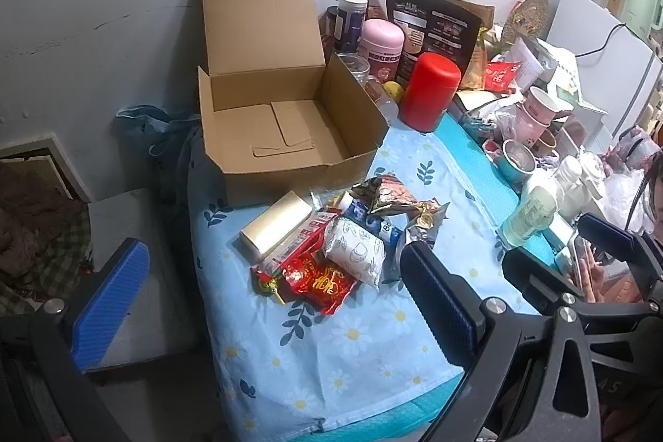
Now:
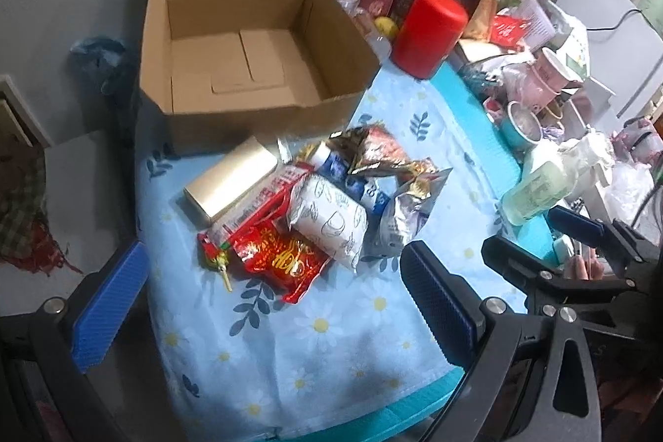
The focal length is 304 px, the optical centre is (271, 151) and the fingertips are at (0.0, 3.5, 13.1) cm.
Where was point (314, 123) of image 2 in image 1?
[339, 177]
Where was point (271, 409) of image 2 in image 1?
[315, 403]
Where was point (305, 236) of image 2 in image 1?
[337, 263]
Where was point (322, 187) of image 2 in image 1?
[348, 225]
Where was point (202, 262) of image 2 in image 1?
[256, 289]
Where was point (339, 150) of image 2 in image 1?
[359, 197]
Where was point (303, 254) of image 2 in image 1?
[336, 277]
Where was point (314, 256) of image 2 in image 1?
[344, 279]
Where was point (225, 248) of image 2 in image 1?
[275, 276]
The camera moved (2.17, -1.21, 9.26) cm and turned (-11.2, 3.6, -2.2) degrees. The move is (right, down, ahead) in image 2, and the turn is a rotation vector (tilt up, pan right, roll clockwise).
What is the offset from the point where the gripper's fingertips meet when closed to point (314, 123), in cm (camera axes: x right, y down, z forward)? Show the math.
Same point in image 1: (339, 177)
Lens distortion: small
With the camera's turn undone = (339, 177) rotated by (11.2, -3.6, 2.2) degrees = (319, 120)
Shift in x = 319 - 314 = 5 px, too small to triangulate
Depth ~ 36.0 cm
Right of the camera = (x - centre x) * depth / focal length = (314 - 271) * 36.0 / 304 = 5.1 cm
Down from the camera = (y - centre y) * depth / focal length = (123 - 151) * 36.0 / 304 = -3.3 cm
From the fingertips = (right, down, depth) - fingertips = (5.1, -3.3, 36.0) - (0.0, 3.5, 13.1) = (5.1, -6.8, 22.9) cm
Is that point where the fingertips would close? no
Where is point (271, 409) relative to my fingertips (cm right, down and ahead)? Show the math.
Same point in image 1: (315, 403)
Lens distortion: large, but it has little effect on this depth
With the camera's turn undone = (315, 403) rotated by (11.2, -3.6, 2.2) degrees = (284, 316)
Shift in y = 316 - 409 = -93 px
Pixels from centre = 316 - 151 = 165 px
Depth = (focal length * move down - pixels from centre * move ahead) / shift = (304 * (-1.21) - 165 * 9.26) / (-93) = (-367.84 - 1527.9) / (-93) = -1895.74 / (-93) = 20.4 cm
Right of the camera ~ 0.0 cm
Down from the camera ~ 23.7 cm
From the fingertips = (right, down, depth) - fingertips = (0.0, 23.7, 20.4) - (0.0, 3.5, 13.1) = (0.0, 20.2, 7.3) cm
Is that point where the fingertips would close? no
